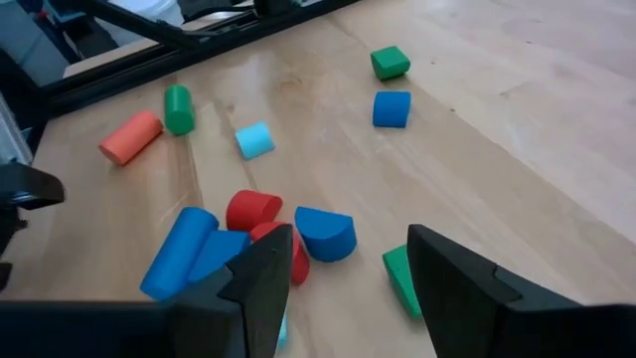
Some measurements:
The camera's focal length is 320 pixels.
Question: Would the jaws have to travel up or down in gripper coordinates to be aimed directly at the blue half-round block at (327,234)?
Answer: down

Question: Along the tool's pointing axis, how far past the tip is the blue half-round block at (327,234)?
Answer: roughly 77 mm

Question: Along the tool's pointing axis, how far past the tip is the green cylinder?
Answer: roughly 248 mm

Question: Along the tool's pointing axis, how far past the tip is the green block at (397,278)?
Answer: roughly 52 mm

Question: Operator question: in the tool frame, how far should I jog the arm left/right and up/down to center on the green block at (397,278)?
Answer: 33 mm to the right, then 58 mm down

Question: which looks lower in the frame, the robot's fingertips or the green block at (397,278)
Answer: the green block at (397,278)

